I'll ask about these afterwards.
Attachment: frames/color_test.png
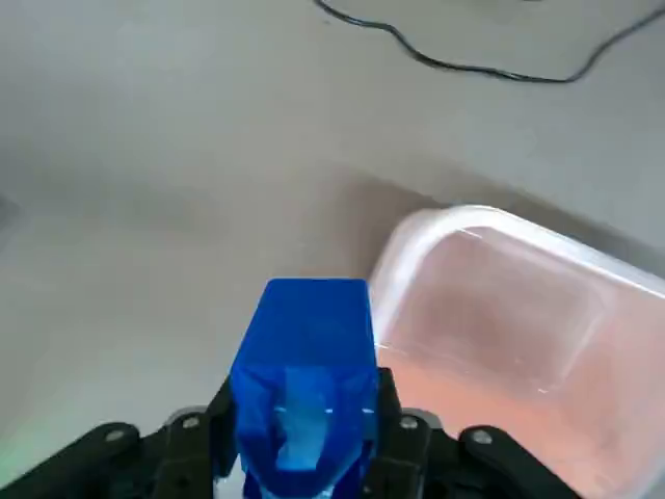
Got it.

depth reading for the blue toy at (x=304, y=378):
118 millimetres
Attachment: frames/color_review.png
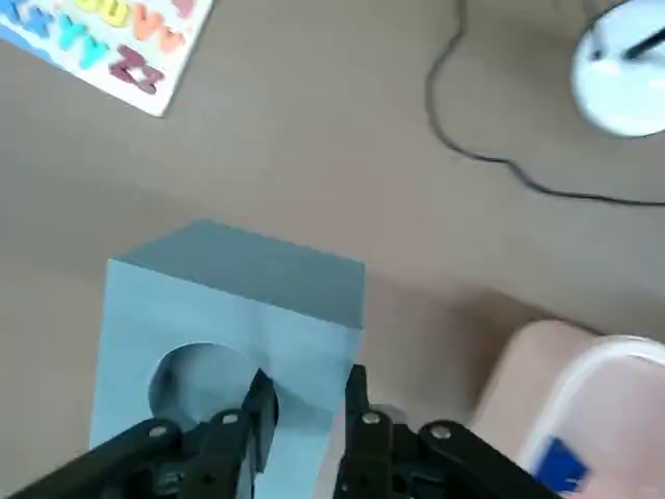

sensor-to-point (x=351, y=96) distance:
434 millimetres
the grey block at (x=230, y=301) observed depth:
137 millimetres
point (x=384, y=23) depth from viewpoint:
424 millimetres
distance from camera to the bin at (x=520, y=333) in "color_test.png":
496 millimetres
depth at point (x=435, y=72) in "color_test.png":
407 millimetres
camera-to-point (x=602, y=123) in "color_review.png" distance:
432 millimetres
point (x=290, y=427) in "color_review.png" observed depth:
148 millimetres
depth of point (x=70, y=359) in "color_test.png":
473 millimetres
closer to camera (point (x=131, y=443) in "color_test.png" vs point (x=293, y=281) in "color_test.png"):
point (x=131, y=443) in "color_test.png"
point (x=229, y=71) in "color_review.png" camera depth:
427 millimetres
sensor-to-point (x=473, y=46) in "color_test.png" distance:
402 millimetres
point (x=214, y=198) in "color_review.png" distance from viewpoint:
446 millimetres
